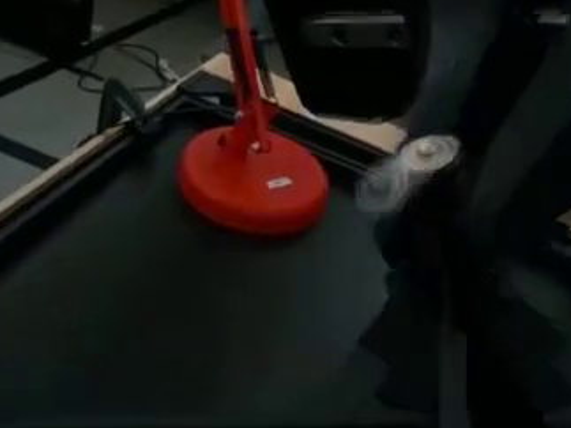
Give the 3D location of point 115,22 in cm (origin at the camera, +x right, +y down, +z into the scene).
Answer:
(-72.9, -84.1, 263.1)

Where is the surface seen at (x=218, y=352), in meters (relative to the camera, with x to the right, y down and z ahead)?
(-0.046, 0.099, 0.426)

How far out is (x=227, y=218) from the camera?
52.5 centimetres

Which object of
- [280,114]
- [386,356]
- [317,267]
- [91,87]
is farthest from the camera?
[91,87]

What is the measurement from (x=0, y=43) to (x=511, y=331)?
8.418 ft

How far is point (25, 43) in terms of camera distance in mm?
2363

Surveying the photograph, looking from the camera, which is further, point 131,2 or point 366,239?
point 131,2

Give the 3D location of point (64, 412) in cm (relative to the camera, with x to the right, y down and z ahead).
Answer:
(-12.9, 11.8, 37.0)

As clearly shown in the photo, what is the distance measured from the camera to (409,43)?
0.527 ft

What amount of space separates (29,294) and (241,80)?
0.785 feet

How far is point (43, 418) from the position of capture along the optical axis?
36.5cm

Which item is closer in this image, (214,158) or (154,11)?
(214,158)

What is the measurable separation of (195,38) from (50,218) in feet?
7.791

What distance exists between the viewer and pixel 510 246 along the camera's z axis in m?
0.095

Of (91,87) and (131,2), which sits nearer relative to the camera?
(91,87)

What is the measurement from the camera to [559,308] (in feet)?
1.812

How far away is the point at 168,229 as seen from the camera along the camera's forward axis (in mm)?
512

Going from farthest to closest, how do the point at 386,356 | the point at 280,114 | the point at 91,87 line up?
1. the point at 91,87
2. the point at 280,114
3. the point at 386,356

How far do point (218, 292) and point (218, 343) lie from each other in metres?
0.050

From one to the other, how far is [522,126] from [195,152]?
1.561 ft

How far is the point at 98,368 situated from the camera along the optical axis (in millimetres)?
397

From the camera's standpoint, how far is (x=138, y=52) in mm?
2482

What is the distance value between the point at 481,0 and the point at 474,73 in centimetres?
2.1
